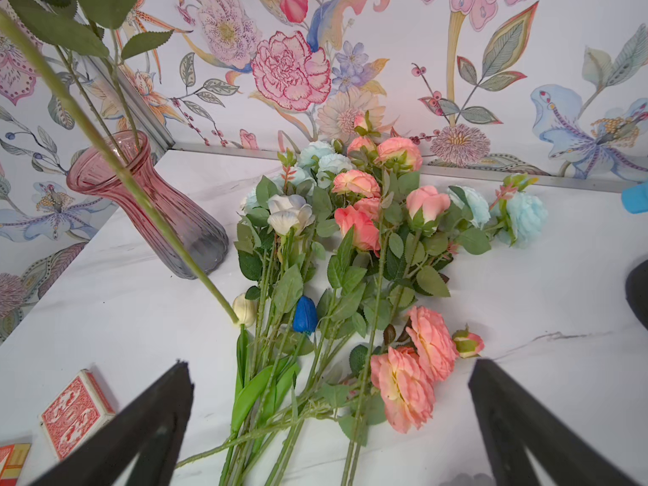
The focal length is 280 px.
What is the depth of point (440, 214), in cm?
37.9
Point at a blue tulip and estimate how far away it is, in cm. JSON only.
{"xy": [306, 319], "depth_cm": 36.4}
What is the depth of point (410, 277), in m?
0.35
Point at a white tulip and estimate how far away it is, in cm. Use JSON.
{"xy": [292, 214], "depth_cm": 39.5}
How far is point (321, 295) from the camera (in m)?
0.41
